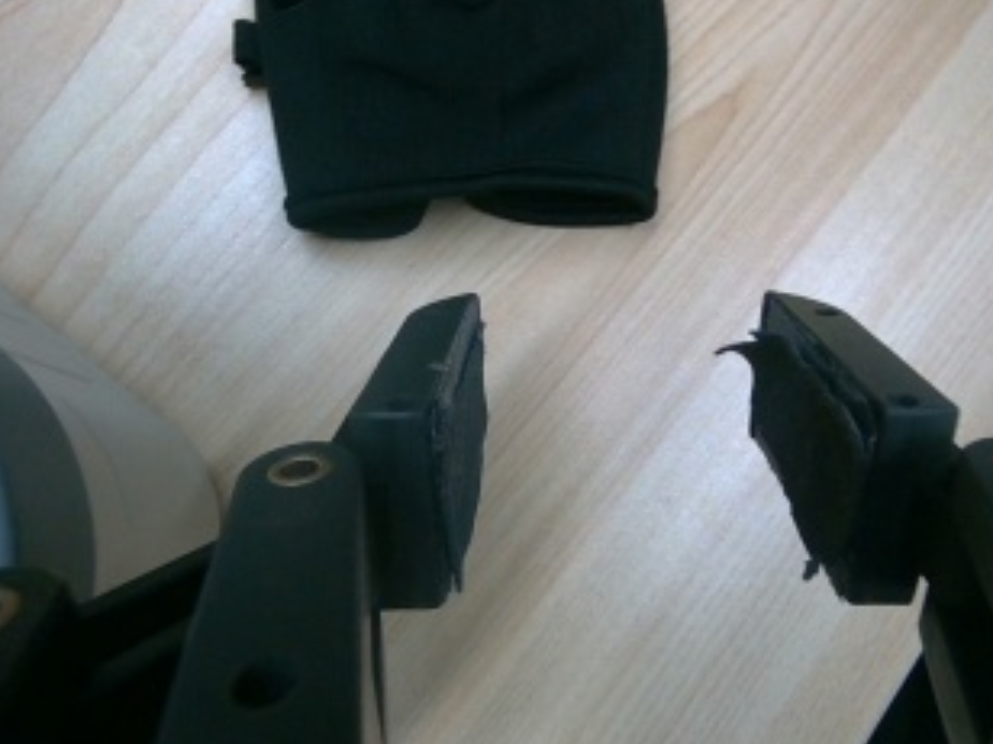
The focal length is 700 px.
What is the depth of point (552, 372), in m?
0.162
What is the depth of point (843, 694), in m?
0.162
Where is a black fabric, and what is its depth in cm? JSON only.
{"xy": [465, 88], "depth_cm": 15.5}
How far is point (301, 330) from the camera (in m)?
0.155
